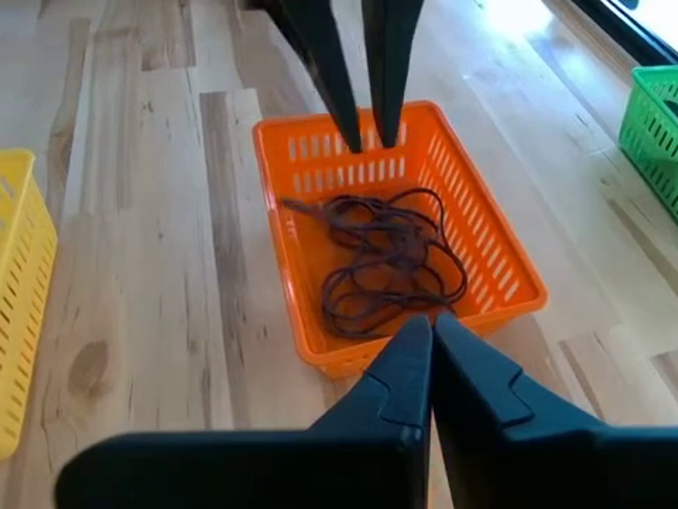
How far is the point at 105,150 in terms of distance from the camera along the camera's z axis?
0.339 m

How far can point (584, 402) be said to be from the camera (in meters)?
0.224

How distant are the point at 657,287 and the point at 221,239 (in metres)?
0.272

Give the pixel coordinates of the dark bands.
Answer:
(386,255)

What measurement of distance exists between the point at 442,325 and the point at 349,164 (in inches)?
8.44

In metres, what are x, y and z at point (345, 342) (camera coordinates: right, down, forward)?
(0.004, 0.046, 0.243)

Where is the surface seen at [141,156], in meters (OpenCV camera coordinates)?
(-0.136, -0.068, 0.336)

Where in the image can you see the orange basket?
(301, 272)

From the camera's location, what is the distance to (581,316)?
0.254m

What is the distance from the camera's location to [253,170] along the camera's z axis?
12.88 inches

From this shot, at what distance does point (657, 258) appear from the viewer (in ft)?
0.908

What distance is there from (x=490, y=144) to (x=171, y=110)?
0.245 m

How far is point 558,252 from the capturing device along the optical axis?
0.281 metres

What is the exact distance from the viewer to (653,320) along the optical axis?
0.251 meters

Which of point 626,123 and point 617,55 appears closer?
point 626,123

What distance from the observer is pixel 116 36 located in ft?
1.410

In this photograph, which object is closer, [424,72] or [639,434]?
[639,434]

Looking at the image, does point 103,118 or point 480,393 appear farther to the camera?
point 103,118

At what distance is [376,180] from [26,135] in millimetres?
251
